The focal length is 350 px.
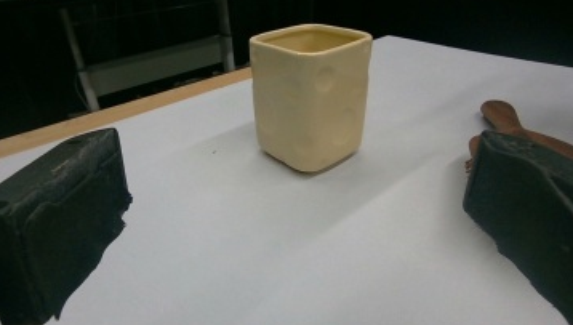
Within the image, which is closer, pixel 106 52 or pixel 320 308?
pixel 320 308

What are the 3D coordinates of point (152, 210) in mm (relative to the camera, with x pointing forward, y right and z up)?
(273, -106, -38)

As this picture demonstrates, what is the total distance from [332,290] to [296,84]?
14.6 cm

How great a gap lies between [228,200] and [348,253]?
10.5 centimetres

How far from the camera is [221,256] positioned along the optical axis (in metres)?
0.233

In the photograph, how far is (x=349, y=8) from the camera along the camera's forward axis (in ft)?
4.445

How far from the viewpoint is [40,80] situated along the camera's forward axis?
1413 millimetres

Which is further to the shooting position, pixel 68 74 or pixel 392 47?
pixel 68 74

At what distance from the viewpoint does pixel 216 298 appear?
0.206 meters

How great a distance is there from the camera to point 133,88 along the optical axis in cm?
181.1

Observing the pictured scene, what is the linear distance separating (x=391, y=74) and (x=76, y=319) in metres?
0.478

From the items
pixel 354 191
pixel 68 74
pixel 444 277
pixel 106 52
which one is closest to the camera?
pixel 444 277

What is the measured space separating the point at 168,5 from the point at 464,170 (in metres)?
1.890

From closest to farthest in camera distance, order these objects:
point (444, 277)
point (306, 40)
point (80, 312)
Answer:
point (80, 312) → point (444, 277) → point (306, 40)

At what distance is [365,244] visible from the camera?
243 mm

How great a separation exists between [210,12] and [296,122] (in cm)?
187.6

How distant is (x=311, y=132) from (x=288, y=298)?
0.423ft

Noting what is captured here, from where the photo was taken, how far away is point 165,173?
318 mm

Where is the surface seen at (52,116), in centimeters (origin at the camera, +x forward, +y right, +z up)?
(148.1, -103.7, 20.5)

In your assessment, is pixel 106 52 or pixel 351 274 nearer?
pixel 351 274

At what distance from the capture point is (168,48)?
5.530 feet

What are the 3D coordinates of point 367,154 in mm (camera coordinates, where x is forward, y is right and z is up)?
(337, 77, 8)

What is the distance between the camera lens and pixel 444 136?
0.363 meters
